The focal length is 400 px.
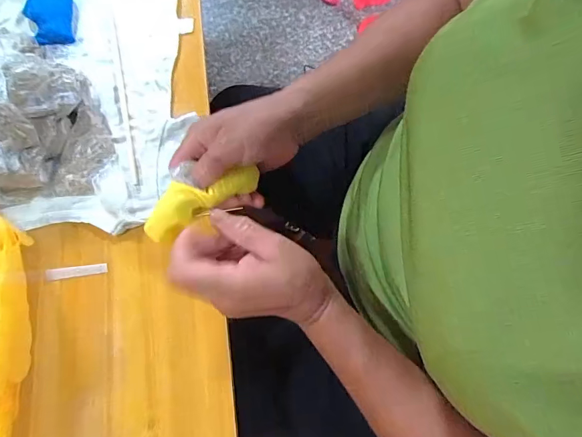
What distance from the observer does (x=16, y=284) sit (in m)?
0.334

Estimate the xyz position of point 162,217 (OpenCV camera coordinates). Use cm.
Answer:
(-10.2, -0.1, 31.0)

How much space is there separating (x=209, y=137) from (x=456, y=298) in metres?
0.222

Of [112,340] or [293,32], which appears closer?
[112,340]

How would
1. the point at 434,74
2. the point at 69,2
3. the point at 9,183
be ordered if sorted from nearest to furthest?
the point at 434,74
the point at 9,183
the point at 69,2

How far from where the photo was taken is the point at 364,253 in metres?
0.377

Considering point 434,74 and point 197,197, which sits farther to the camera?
point 197,197

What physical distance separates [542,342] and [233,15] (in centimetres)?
112.3

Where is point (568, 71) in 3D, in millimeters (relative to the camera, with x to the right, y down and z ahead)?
(124, -66, 181)

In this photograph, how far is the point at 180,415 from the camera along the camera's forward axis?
1.123 ft

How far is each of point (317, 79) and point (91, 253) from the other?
0.276m

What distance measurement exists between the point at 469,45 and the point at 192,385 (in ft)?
1.109

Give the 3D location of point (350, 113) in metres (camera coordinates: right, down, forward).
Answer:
(0.052, -0.094, 0.356)

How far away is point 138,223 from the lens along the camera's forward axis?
39.8 cm

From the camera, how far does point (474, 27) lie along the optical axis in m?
0.237

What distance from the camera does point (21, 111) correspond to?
0.375 m

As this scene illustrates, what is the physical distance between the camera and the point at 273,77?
103.6 centimetres

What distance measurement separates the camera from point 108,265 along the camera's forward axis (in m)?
0.394

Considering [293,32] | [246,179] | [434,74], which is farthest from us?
[293,32]

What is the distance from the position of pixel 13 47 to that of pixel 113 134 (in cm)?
14.0

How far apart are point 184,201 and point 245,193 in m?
0.058

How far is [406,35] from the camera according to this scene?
1.138 ft

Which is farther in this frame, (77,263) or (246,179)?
(77,263)
